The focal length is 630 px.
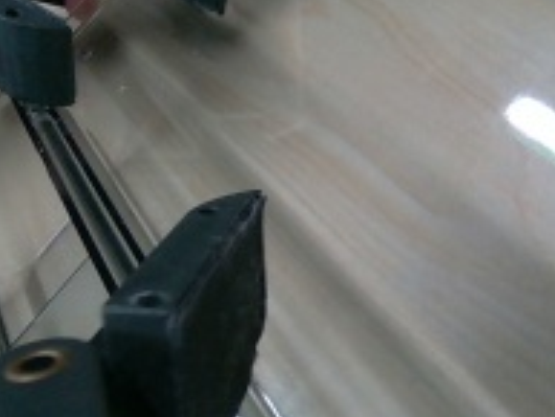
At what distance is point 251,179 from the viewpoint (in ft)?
0.614

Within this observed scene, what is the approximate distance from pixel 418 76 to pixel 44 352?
123 millimetres

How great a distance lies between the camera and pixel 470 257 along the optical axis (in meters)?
0.133

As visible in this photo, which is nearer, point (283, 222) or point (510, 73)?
point (510, 73)

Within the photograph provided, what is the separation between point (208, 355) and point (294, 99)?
0.417 ft

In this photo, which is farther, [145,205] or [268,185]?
[145,205]

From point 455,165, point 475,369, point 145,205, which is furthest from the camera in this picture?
point 145,205

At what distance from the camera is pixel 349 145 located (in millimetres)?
169

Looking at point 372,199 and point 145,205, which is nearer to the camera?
point 372,199

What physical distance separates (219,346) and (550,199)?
0.273 feet

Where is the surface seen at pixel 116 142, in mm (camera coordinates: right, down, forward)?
(-57, -24, 240)

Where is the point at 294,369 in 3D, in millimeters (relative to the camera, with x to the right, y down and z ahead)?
(5, 38, 151)

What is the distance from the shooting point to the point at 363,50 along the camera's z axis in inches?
7.12

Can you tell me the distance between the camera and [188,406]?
6.9 cm

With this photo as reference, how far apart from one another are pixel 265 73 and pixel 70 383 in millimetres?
154

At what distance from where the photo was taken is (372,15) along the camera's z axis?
0.185m

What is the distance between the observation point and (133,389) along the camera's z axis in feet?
0.224

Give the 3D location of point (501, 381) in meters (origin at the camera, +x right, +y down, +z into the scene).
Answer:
(0.044, 0.034, 0.119)

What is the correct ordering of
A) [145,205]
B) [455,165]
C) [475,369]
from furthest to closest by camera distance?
[145,205] → [455,165] → [475,369]

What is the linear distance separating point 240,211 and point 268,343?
7.7 cm

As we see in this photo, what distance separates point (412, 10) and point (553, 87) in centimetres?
5.5

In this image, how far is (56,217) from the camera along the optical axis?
0.244 meters

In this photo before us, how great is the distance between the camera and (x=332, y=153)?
17.2 cm
